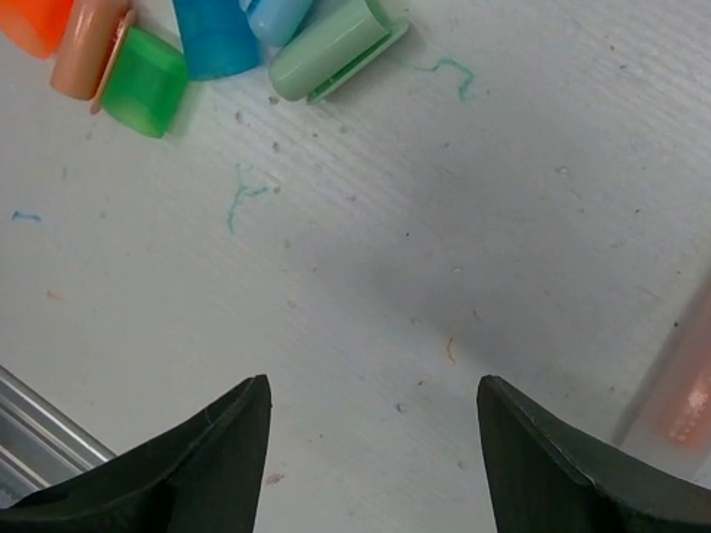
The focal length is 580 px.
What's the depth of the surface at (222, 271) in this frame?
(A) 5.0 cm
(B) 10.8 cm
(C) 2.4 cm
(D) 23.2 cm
(D)
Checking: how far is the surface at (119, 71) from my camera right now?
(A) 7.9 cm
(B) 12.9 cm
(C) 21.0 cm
(C)
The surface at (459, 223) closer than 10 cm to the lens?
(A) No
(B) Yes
(A)
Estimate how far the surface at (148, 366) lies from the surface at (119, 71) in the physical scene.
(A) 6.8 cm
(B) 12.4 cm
(B)
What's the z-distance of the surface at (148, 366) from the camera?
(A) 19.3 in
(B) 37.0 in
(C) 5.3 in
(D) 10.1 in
(D)
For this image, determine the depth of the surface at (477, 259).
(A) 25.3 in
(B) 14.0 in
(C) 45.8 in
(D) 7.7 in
(D)
